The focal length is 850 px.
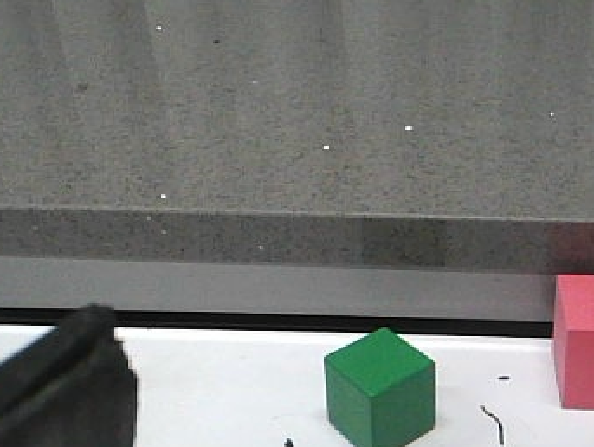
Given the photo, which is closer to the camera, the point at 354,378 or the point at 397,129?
the point at 354,378

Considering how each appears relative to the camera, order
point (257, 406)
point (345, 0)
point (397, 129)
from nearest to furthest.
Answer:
point (257, 406) → point (397, 129) → point (345, 0)

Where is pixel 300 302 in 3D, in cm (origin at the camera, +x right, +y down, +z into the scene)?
(0.3, 5.6, 60.9)

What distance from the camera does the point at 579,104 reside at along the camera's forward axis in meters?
0.711

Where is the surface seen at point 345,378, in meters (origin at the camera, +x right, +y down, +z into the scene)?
(0.028, 0.088, 0.490)

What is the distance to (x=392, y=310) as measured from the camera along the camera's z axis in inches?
23.60

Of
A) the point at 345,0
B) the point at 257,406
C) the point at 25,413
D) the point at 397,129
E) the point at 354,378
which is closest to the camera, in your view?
the point at 25,413

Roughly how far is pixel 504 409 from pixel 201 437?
186 mm

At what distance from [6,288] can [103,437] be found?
0.577 metres

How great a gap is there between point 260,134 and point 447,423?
0.948ft

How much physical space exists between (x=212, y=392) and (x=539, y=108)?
1.200 ft

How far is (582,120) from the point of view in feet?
2.229

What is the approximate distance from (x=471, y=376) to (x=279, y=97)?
0.331 m

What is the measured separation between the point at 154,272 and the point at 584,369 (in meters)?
0.300

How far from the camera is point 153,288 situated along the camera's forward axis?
625 millimetres

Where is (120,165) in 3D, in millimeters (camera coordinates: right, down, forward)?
(-132, -44, 659)

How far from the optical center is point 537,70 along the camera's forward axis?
80.0 cm

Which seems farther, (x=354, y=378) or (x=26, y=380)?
(x=354, y=378)

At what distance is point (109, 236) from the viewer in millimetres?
606

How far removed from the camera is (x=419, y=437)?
20.05 inches

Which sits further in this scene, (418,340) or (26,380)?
(418,340)

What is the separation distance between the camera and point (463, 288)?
1.895 ft

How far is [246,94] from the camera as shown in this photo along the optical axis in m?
0.784
